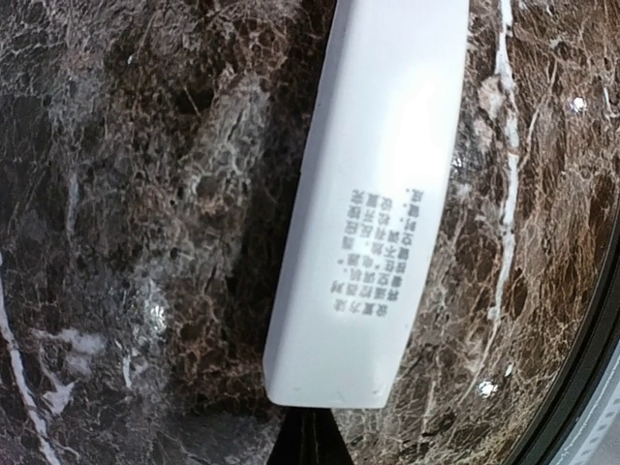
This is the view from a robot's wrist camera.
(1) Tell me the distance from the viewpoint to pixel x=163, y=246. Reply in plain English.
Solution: Approximately 8.2 centimeters.
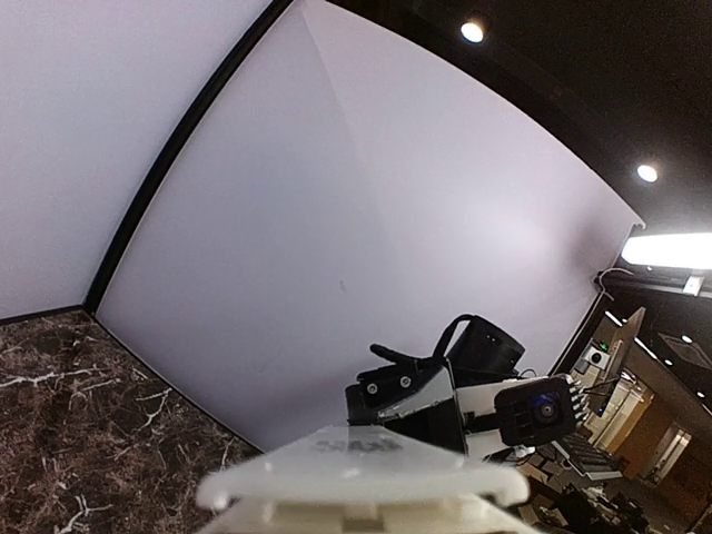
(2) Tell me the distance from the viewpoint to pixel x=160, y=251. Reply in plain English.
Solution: Approximately 82.1 centimeters.
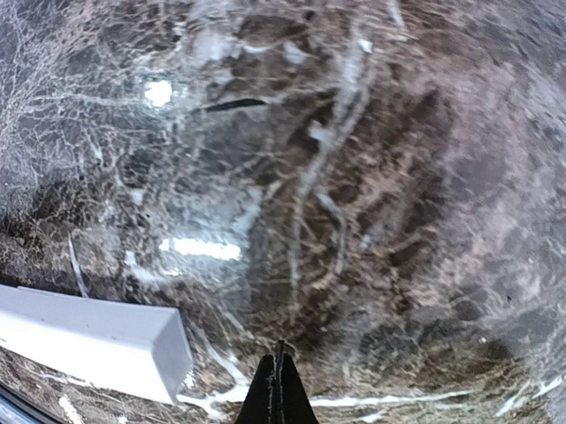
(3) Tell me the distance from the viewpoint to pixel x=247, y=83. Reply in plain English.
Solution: Approximately 7.7 centimeters.
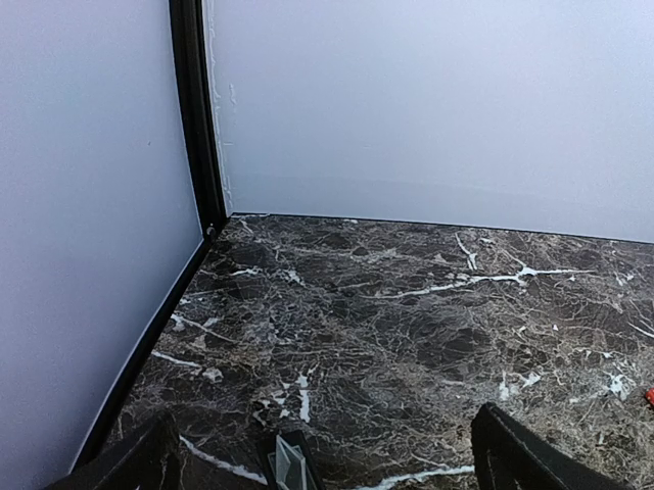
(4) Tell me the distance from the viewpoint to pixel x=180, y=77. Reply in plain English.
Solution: Approximately 36.3 centimeters.
